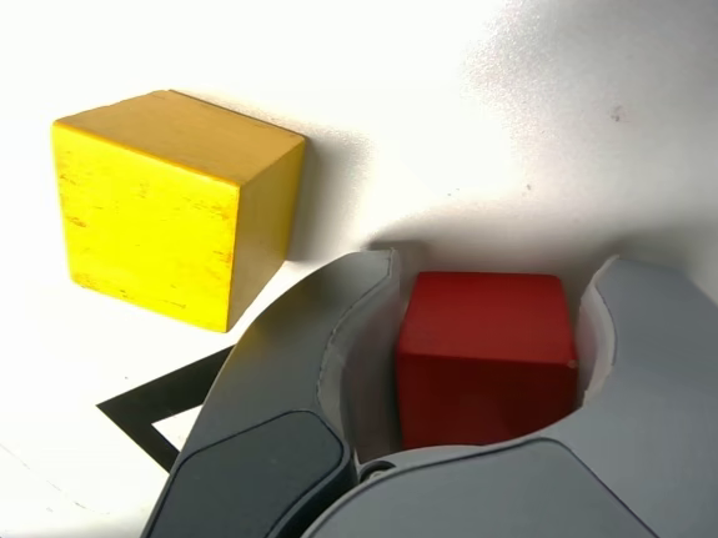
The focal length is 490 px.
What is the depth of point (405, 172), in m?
0.129
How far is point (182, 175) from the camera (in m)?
0.097
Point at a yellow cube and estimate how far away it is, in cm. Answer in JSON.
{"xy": [179, 186], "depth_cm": 9.8}
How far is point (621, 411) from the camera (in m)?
0.065
